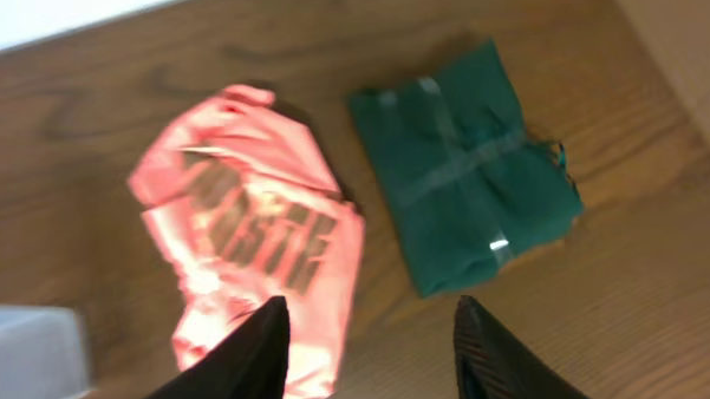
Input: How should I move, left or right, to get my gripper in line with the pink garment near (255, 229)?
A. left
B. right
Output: A. left
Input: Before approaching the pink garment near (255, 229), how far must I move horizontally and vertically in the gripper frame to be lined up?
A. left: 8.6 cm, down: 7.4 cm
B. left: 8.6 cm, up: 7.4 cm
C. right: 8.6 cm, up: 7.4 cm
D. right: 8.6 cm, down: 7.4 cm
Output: A. left: 8.6 cm, down: 7.4 cm
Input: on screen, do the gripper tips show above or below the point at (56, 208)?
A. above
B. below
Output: B. below
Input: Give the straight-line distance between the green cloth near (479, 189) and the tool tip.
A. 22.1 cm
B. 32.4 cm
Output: A. 22.1 cm
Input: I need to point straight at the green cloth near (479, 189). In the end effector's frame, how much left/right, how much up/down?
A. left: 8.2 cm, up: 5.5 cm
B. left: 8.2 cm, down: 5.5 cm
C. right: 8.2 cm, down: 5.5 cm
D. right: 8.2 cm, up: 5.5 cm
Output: C. right: 8.2 cm, down: 5.5 cm
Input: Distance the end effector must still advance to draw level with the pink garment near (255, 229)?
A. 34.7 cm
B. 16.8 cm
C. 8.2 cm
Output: B. 16.8 cm
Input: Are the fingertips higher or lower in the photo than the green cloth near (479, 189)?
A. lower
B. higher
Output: A. lower
